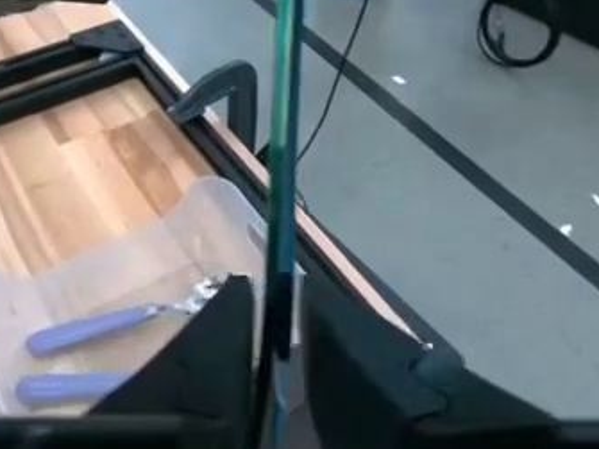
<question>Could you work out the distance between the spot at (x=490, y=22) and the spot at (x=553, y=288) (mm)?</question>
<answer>approx 1162 millimetres</answer>
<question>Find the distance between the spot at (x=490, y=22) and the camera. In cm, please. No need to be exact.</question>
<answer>Around 224 centimetres.</answer>
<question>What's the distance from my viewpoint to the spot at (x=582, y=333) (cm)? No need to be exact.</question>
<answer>Close to 146 centimetres.</answer>
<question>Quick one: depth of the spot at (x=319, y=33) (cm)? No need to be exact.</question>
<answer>Roughly 213 centimetres from the viewpoint.</answer>
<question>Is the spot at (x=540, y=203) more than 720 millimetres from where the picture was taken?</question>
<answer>Yes</answer>
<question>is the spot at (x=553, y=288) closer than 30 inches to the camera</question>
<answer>No</answer>
